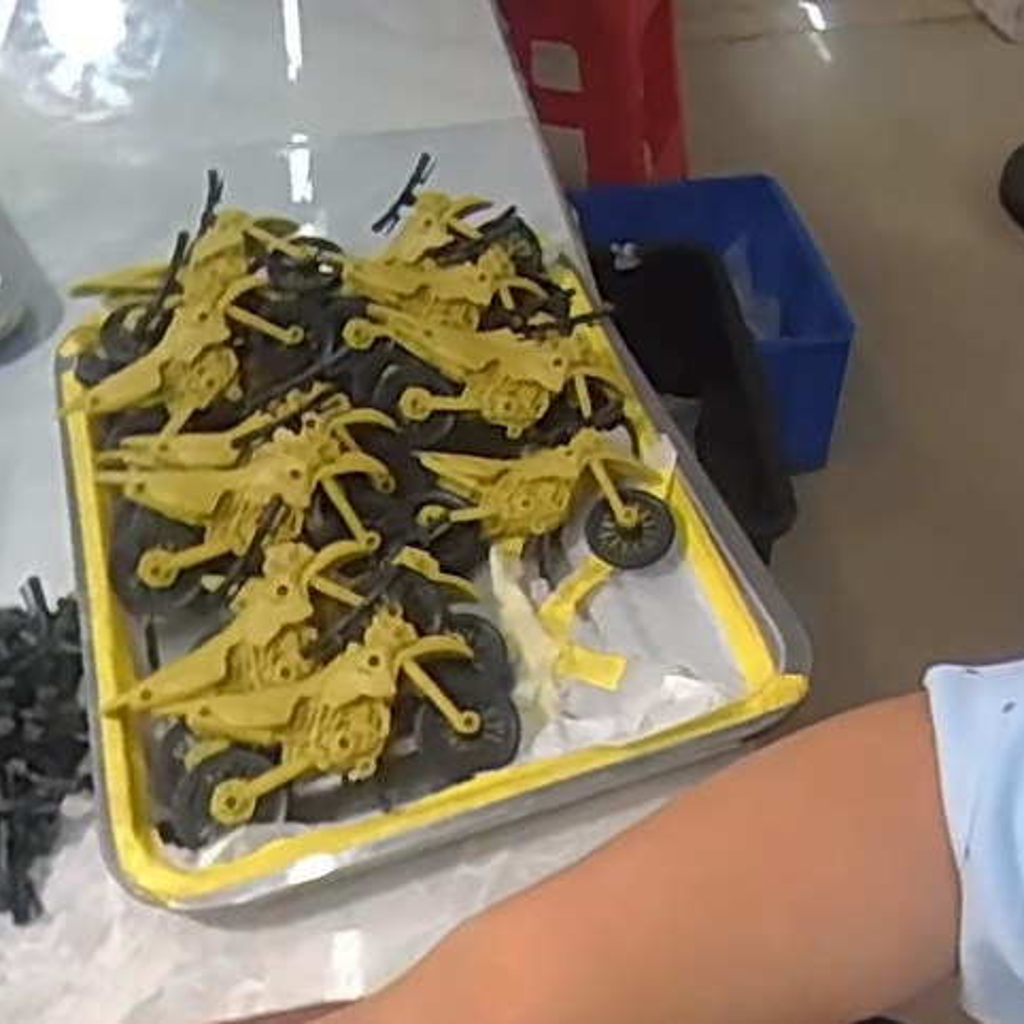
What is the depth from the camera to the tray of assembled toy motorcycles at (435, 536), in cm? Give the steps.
Edge pixels: (102, 839), (791, 611)
Physical size parallel to the image plane ~ 31.2 cm
Size in the image = sqrt((791 - 102)**2 + (839 - 611)**2) = 726 px
Focal length ~ 1220 px
Distance = focal length * physical size / size in the image = 1220 * 31.2 / 726 = 52.4 cm
